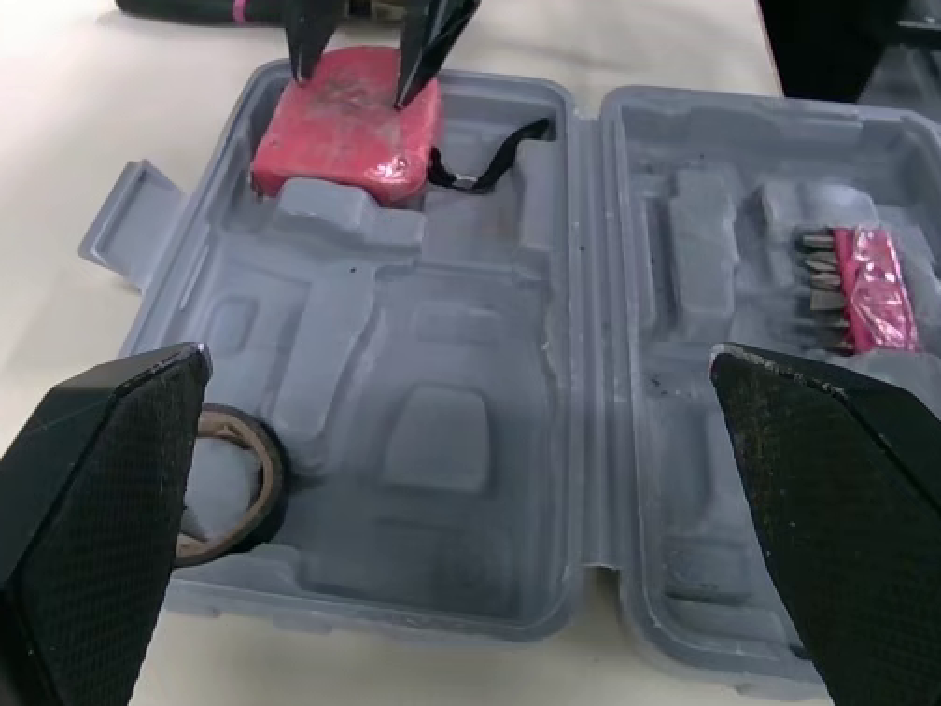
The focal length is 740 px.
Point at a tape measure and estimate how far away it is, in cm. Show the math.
Pixel: (346, 124)
Edges: (273, 116), (437, 129)
Apparent size = √((437 - 273)² + (129 - 116)²) = 165 px
Physical size ≈ 5.6 cm
Depth = focal length × physical size / apparent size = 740 × 5.6 / 165 = 25.1 cm
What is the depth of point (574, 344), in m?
0.199
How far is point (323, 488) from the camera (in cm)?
18.1
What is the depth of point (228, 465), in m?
0.181
